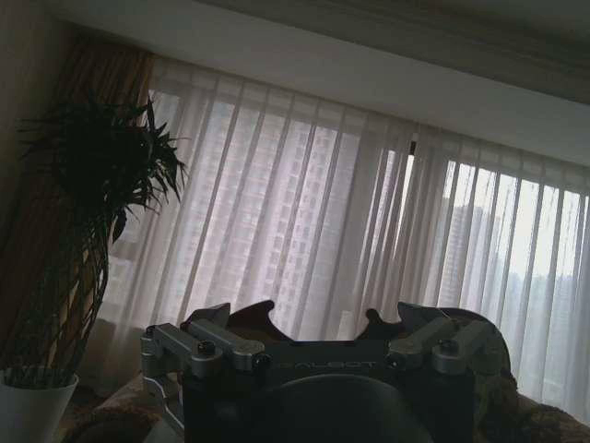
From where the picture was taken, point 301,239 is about 254 centimeters away.
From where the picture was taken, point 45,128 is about 226 centimeters away.
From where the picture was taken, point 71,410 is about 209 centimeters away.
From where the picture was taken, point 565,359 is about 260 centimeters away.
